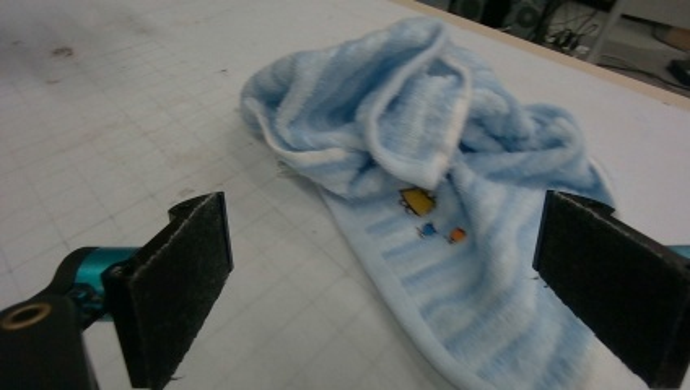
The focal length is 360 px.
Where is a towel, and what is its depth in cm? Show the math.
Pixel: (386, 114)
Opposite edges: (350, 42), (587, 352)
Size in pixels = √((587 − 350)² + (352 − 42)²) = 390 px
True size ≈ 18.2 cm
Depth = focal length × true size / size in pixels = 360 × 18.2 / 390 = 16.8 cm
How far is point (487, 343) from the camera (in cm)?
15.7
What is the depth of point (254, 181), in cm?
22.0
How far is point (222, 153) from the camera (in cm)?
23.7
